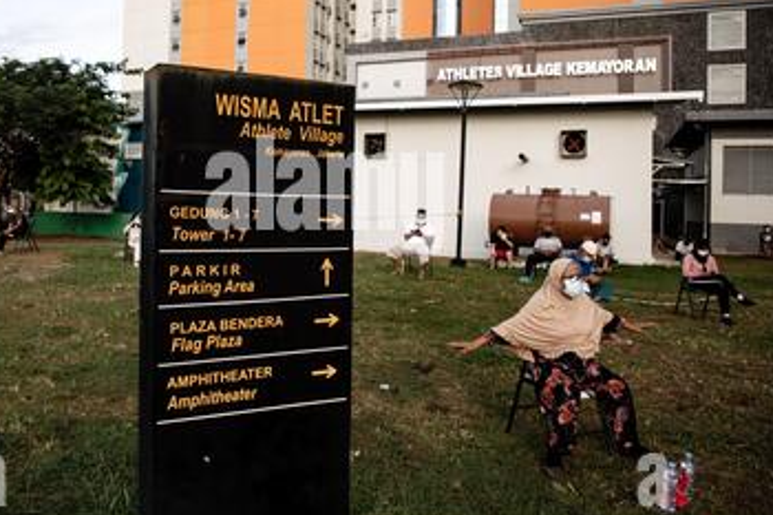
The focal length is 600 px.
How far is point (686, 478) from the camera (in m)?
4.223
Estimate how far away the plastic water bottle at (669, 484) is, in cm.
413.7
